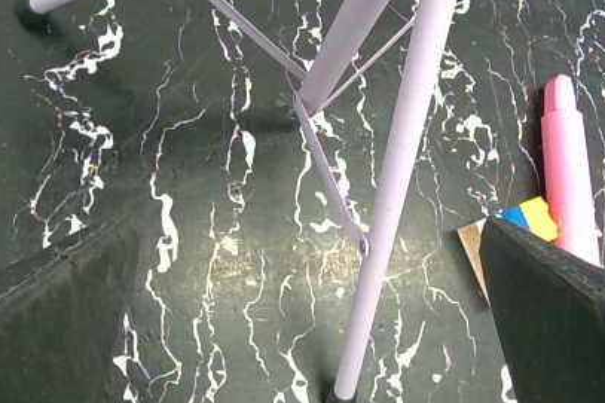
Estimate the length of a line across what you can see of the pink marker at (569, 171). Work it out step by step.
Real span ≈ 3.1 cm
Edges: (545, 175), (588, 169)
Span in pixels = √((588 - 545)² + (175 - 169)²) = 43 px
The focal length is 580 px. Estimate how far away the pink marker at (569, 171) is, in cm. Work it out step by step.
Depth = focal length × real span / span in pixels = 580 × 3.1 / 43 = 41.8 cm
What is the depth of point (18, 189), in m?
0.38
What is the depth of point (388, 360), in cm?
40.2
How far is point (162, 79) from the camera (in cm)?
42.1
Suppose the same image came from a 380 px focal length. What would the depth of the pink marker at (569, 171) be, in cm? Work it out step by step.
Depth = focal length × real span / span in pixels = 380 × 3.1 / 43 = 27.4 cm
